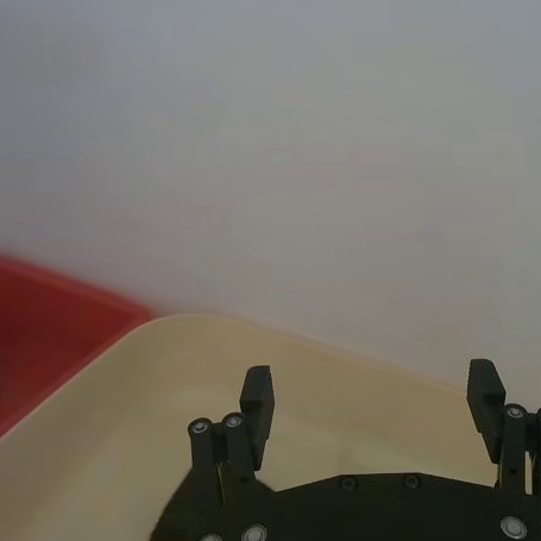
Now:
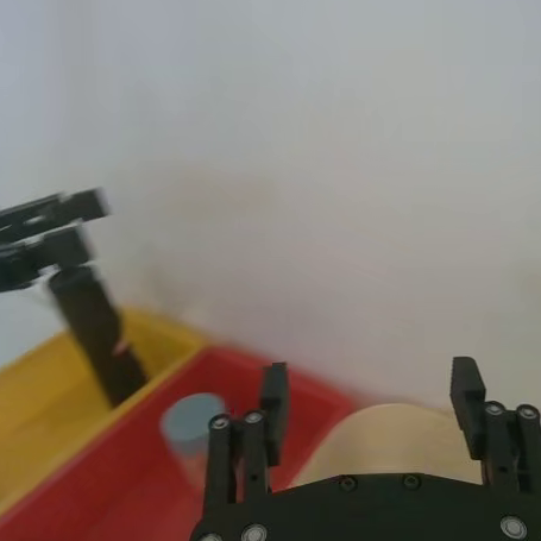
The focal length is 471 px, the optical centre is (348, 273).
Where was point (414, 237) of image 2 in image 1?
[239, 127]
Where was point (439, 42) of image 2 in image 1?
out of view
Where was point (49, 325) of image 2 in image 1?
out of view
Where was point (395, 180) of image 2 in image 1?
[227, 61]
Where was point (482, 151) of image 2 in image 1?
[315, 42]
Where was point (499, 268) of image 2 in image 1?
[317, 165]
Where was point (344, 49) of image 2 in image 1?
out of view
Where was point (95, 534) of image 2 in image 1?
out of view
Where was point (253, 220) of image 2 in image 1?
[55, 92]
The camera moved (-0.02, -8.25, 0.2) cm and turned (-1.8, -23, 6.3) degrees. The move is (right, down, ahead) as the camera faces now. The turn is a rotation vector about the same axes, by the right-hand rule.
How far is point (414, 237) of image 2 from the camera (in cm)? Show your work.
Same point in image 1: (239, 127)
Lens distortion: small
Without the rotation = (239, 127) rotated by (1.8, 23, -6.3) degrees = (414, 116)
Disparity in y = 116 - 237 = -121 px
Pixels from centre = 116 - 273 = -157 px
Depth = (focal length × move down - pixels from centre × move ahead) / disparity = (471 × (-8.25) - (-157) × 0.2) / (-121) = (-3885.75 - (-31.4)) / (-121) = -3854.35 / (-121) = 31.9 cm
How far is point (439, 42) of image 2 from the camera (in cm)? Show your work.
Same point in image 1: out of view, so can't triangulate
Depth ≈ 24.6 cm
